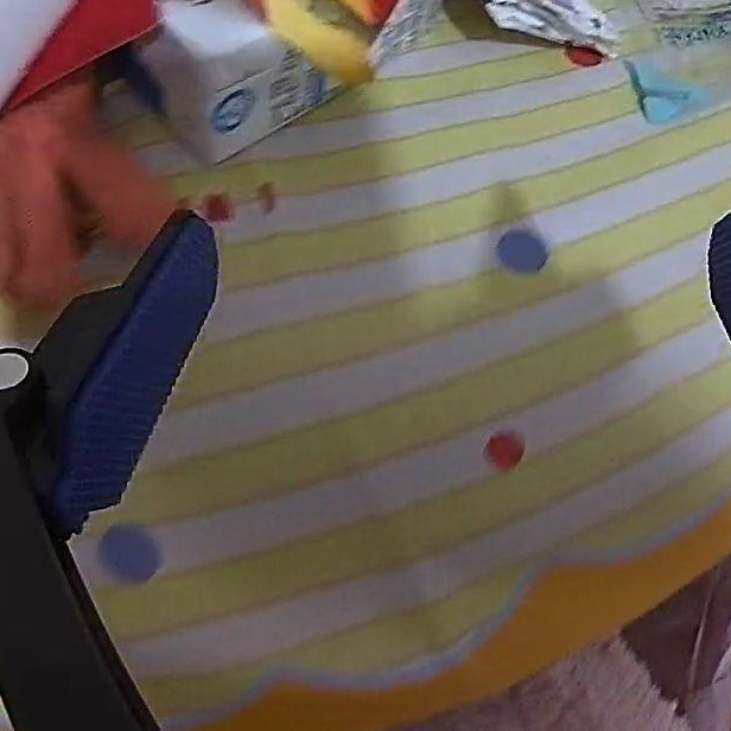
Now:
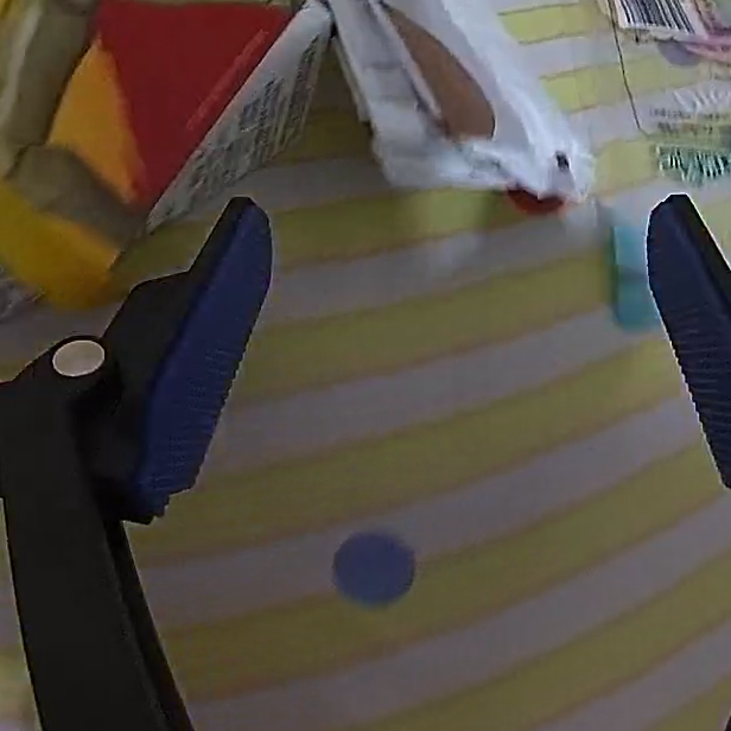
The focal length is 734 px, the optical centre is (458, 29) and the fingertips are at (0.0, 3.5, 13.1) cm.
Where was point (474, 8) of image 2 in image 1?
out of view
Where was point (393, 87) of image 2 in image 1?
out of view
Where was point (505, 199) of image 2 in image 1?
[567, 52]
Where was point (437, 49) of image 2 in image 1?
out of view
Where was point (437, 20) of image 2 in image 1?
out of view
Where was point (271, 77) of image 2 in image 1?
out of view
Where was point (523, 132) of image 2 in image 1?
[573, 3]
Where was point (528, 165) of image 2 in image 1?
[578, 21]
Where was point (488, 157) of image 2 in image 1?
[554, 9]
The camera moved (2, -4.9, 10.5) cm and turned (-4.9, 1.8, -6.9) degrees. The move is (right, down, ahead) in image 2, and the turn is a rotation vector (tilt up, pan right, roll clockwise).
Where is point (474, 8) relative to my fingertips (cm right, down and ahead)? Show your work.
Same point in image 1: out of view, so can't triangulate
Estimated depth ~ 18.7 cm
Right of the camera = (x - centre x) * depth / focal length = (474 - 458) * 18.7 / 734 = 0.4 cm
Down from the camera = (y - centre y) * depth / focal length = (8 - 29) * 18.7 / 734 = -0.5 cm
From the fingertips = (right, down, depth) - fingertips = (0.4, -0.5, 18.7) - (0.0, 3.5, 13.1) = (0.4, -4.0, 5.6) cm
Between the fingers? no
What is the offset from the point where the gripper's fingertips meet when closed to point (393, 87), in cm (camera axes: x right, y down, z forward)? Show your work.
Same point in image 1: out of view, so can't triangulate
Estimated depth ~ 13.8 cm
Right of the camera = (x - centre x) * depth / focal length = (393 - 458) * 13.8 / 734 = -1.2 cm
Down from the camera = (y - centre y) * depth / focal length = (87 - 29) * 13.8 / 734 = 1.1 cm
From the fingertips = (right, down, depth) - fingertips = (-1.2, 1.1, 13.8) - (0.0, 3.5, 13.1) = (-1.2, -2.4, 0.7) cm
Between the fingers? no
